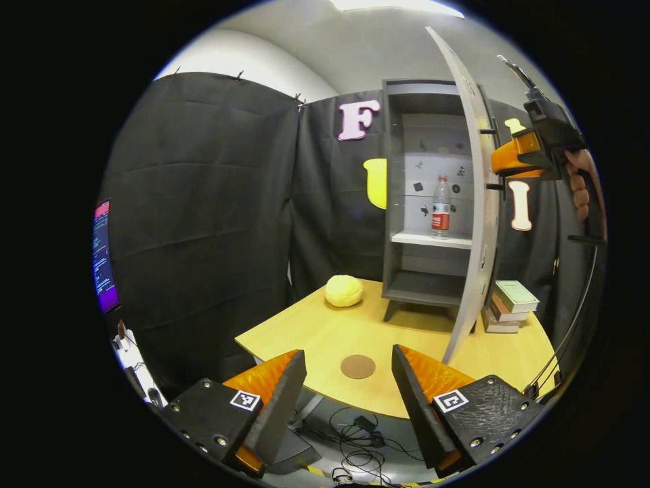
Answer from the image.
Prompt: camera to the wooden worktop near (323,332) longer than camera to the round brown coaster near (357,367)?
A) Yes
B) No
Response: A

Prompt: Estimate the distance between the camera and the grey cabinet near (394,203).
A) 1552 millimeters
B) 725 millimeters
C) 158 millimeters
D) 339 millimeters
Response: B

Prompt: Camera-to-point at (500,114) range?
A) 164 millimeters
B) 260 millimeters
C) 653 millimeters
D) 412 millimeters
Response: C

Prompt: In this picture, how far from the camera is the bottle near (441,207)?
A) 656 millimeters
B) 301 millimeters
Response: A

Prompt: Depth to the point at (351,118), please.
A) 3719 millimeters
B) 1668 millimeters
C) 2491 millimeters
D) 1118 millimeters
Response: D

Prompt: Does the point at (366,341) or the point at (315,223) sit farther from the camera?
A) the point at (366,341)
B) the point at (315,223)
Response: B

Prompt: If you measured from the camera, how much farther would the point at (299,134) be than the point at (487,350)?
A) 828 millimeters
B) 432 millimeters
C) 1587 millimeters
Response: A

